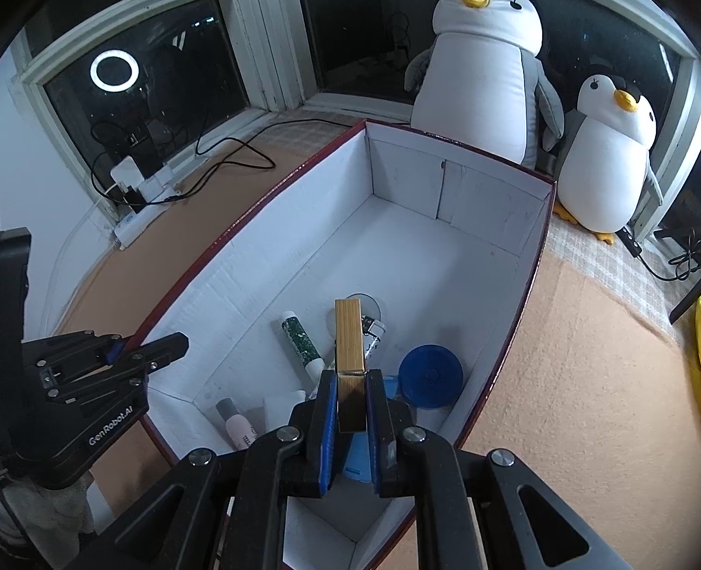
Operator: Which has the larger distance to the camera, the spot at (520, 161) or the spot at (319, 420)?
Robot: the spot at (520, 161)
Operator: Estimate the camera's range to the spot at (175, 159).
Robot: 440 millimetres
Operator: Is the spot at (387, 99) nearer to the camera than the spot at (548, 120), or the other way round?
Robot: the spot at (548, 120)
Operator: What's the z-distance of the spot at (330, 268) from the camera?
Robot: 278 millimetres
Operator: how far away is the spot at (115, 411) from the camera in this shot
Robot: 92 millimetres
Operator: Between the spot at (520, 161) and the spot at (330, 268), how far is it?
Robot: 264 millimetres
Operator: Please compute the straight-line distance between the spot at (319, 420) and the spot at (175, 159).
Robot: 565 millimetres
Operator: I want to know how far the spot at (548, 120) is from the spot at (387, 99).
Robot: 316 millimetres
